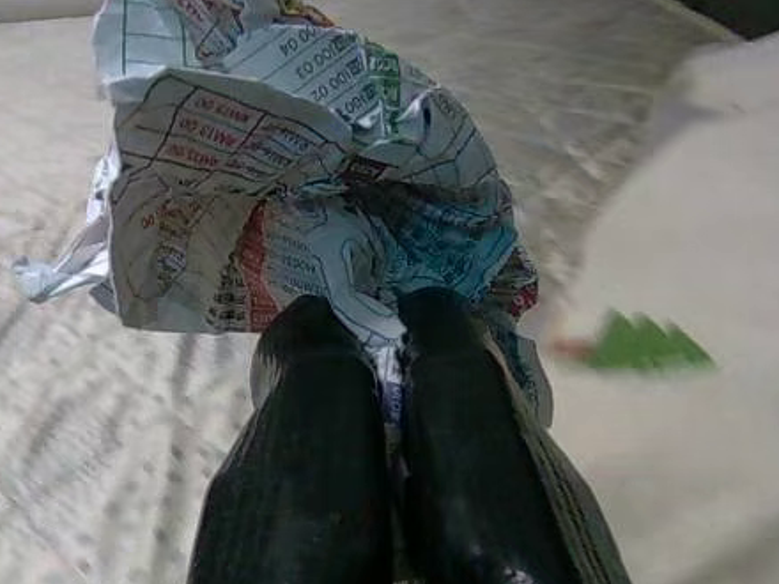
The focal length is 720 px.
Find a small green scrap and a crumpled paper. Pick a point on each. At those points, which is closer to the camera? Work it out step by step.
Small green scrap: pixel (636, 338), depth ≈ 26.4 cm
Crumpled paper: pixel (287, 188), depth ≈ 10.4 cm
Comparison: 10.4 < 26.4
Closer: crumpled paper
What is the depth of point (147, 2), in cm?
8.4
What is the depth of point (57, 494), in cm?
38.4
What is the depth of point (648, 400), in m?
0.240
